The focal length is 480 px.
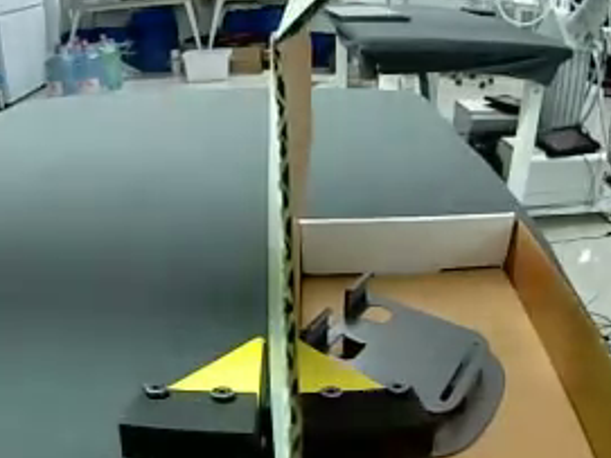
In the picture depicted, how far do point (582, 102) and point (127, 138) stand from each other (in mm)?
1932

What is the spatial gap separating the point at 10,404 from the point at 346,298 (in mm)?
183

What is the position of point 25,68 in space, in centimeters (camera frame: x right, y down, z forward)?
(-252.6, -138.8, 359.0)

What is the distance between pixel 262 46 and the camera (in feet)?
13.792

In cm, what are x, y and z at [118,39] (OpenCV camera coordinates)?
(-181.0, -180.4, 408.9)

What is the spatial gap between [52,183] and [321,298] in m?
0.304

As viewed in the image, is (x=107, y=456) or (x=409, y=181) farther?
(x=409, y=181)

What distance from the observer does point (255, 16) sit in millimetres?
4186

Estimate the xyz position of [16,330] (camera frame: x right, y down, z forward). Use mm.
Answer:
(-171, 66, 245)

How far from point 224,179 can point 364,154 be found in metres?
0.146

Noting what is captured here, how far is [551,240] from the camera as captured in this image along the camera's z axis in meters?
1.709

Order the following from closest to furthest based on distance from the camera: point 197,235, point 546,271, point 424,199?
point 546,271 → point 197,235 → point 424,199

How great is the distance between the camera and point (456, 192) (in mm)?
403

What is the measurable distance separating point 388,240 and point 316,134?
26.3 centimetres

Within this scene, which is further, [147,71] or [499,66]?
[147,71]

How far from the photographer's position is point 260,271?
1.009 feet

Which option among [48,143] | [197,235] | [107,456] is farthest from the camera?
[48,143]

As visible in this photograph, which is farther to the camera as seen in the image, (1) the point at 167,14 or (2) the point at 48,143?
(1) the point at 167,14

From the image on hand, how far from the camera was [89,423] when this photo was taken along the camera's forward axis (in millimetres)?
197

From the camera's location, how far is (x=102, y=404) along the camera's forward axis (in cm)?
20.8

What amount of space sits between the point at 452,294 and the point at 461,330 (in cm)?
5.7

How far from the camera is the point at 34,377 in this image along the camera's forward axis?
0.217 meters

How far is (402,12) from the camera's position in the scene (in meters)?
1.726
